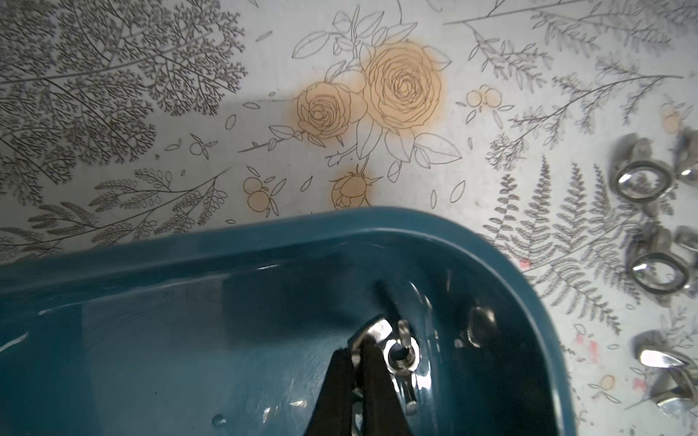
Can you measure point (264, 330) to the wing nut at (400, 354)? Around 0.065 metres
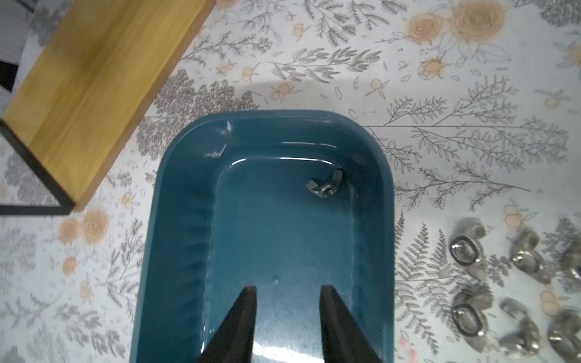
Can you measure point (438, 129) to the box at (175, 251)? Around 0.240 metres
